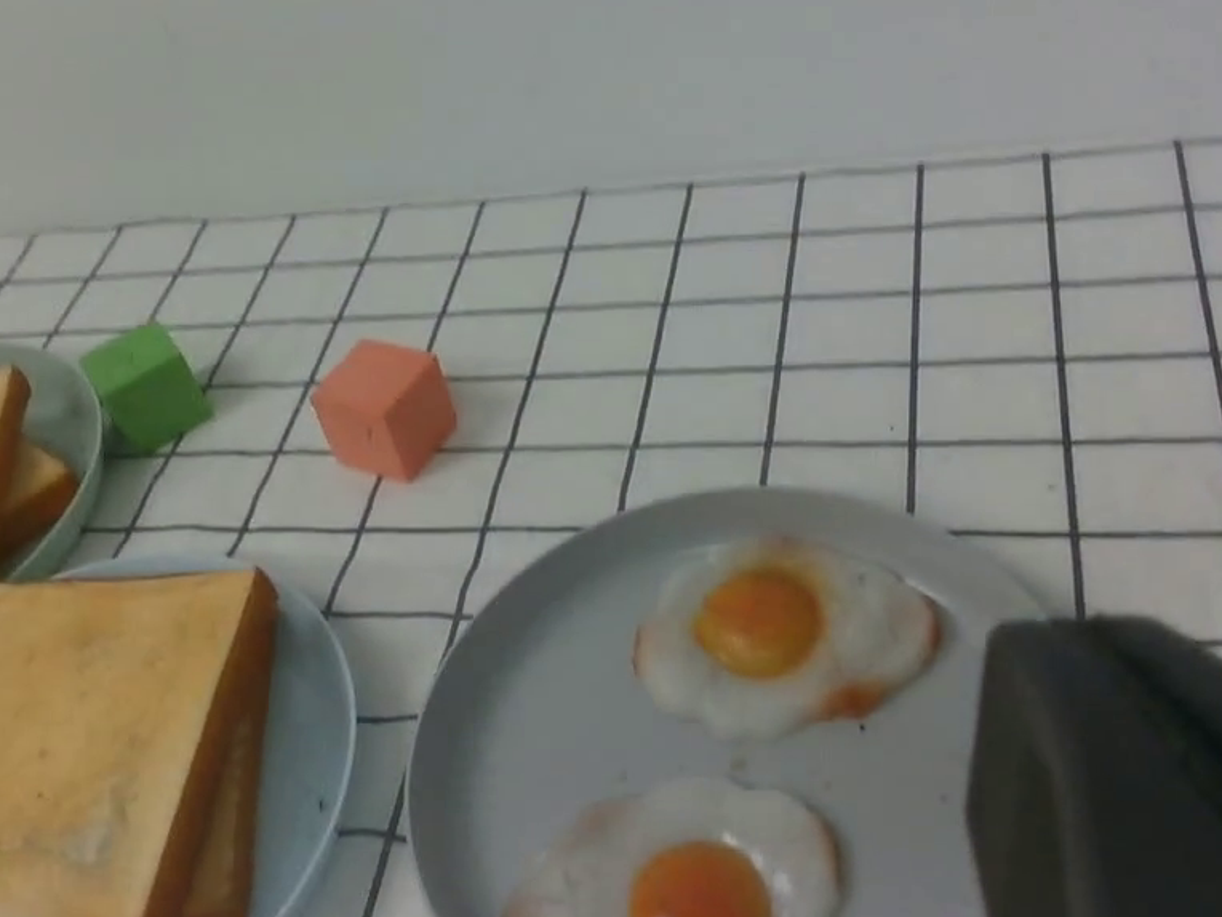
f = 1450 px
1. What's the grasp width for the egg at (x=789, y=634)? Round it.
9 centimeters
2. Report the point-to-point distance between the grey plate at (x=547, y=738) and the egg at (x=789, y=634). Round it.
8 centimeters
